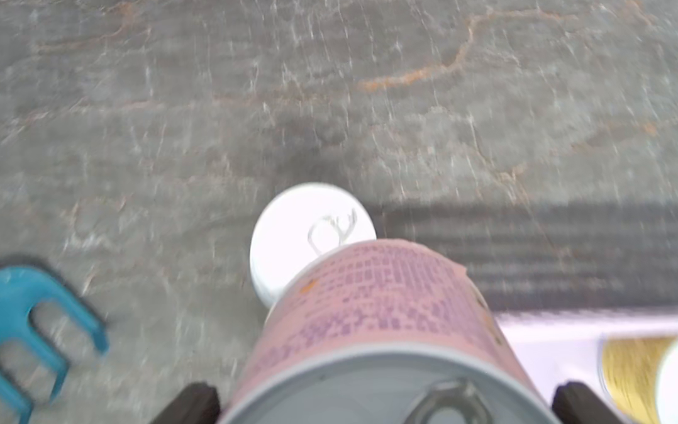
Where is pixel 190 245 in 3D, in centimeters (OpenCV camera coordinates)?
(-10.4, 2.1, 32.0)

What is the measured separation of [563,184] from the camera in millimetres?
317

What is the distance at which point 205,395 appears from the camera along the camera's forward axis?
8.0 centimetres

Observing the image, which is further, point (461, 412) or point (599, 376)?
point (599, 376)

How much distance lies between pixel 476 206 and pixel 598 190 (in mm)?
99

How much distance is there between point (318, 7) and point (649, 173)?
0.291 metres

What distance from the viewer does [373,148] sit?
1.048 feet

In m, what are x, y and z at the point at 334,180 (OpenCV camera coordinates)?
(-0.002, -0.023, 0.319)

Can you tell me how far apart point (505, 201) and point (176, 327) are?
254mm

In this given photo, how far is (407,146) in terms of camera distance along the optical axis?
0.319 meters

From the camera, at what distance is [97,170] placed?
322mm

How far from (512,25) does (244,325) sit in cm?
29.9

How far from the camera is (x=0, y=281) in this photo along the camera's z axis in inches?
12.24

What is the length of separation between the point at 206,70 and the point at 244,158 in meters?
0.071

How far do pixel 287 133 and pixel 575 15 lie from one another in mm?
253

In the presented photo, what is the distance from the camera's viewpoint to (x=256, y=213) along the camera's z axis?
319 millimetres

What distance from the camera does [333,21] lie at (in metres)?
0.323

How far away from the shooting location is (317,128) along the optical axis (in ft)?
1.052

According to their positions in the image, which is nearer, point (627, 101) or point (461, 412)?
point (461, 412)

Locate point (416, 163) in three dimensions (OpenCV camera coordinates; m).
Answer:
(0.061, -0.036, 0.319)
